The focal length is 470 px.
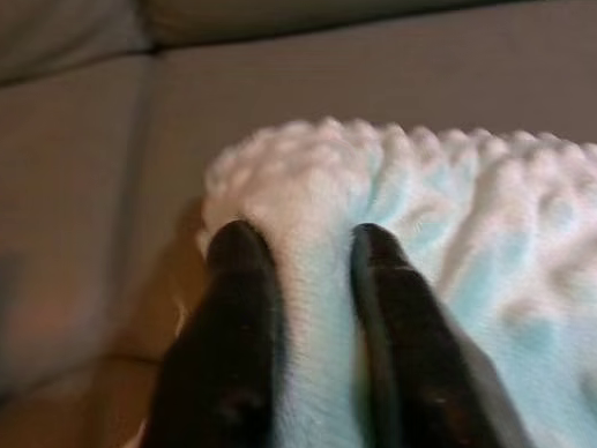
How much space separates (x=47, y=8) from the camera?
39.2 centimetres

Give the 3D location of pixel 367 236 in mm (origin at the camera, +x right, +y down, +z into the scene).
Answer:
(13, 2, 90)

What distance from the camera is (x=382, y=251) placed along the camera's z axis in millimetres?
85

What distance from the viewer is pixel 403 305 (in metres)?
0.07

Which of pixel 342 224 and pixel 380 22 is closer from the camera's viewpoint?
pixel 342 224

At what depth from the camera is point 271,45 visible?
1.380ft

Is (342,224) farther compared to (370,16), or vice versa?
(370,16)

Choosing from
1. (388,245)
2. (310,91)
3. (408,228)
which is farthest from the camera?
(310,91)

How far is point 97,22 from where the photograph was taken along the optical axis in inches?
16.24

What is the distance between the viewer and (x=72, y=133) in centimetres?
38.0

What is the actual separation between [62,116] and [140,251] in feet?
0.55

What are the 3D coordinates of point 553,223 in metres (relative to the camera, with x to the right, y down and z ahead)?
(0.067, 0.000, 0.126)

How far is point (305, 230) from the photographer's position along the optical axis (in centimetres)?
8.6

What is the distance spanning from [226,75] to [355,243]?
351 millimetres

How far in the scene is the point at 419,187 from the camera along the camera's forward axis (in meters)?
0.13

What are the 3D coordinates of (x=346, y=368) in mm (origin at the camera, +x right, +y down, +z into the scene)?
(7, 21, 70)

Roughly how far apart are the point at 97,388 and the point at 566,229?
0.25 metres

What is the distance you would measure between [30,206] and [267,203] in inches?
12.18

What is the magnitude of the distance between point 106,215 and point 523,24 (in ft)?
1.21

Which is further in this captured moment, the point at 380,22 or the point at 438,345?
the point at 380,22

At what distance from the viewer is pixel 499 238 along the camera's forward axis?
117mm

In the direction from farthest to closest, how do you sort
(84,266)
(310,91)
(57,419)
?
(310,91), (84,266), (57,419)

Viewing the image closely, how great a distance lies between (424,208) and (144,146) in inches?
11.70
